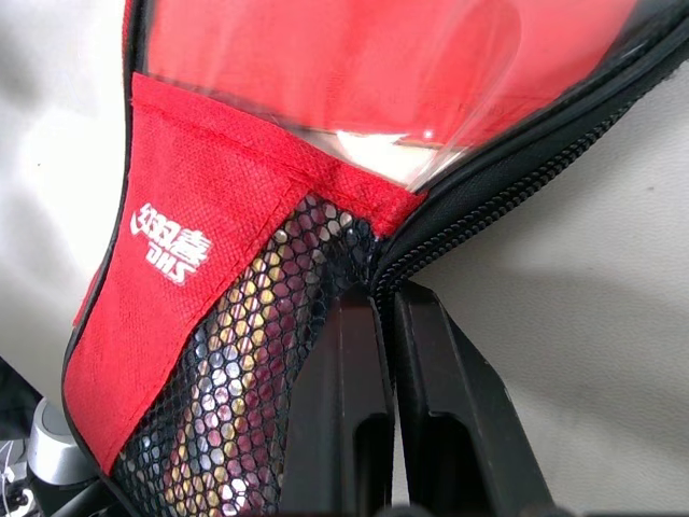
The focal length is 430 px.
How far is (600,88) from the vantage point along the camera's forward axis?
71mm

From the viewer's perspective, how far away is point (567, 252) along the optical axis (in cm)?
9.5

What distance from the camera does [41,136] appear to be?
0.192m

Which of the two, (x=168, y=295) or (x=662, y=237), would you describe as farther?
(x=168, y=295)

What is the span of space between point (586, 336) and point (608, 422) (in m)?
0.020

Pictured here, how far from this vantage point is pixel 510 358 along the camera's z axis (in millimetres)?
103

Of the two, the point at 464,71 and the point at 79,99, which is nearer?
the point at 464,71

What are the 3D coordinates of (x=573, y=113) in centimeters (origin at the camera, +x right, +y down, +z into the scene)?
(4.0, -2.5, 7.2)

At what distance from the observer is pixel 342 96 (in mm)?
108

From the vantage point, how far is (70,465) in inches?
12.75

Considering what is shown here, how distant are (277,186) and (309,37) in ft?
0.135

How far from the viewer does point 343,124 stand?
0.358 feet

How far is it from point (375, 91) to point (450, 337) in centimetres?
6.5

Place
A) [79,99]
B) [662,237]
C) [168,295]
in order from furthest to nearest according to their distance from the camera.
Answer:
[79,99], [168,295], [662,237]

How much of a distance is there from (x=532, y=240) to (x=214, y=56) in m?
0.104

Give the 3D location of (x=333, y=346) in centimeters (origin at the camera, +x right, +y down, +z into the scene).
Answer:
(-0.1, 1.5, 7.2)

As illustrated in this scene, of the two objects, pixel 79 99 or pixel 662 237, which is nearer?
pixel 662 237

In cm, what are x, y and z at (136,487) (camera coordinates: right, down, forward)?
(-6.2, 6.9, 12.7)

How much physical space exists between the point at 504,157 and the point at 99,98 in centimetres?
16.8

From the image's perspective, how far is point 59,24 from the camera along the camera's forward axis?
0.186 meters

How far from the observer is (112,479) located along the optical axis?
0.137m

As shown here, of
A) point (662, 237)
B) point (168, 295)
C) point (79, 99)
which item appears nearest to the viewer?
point (662, 237)

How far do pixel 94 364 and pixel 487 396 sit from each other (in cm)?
13.2
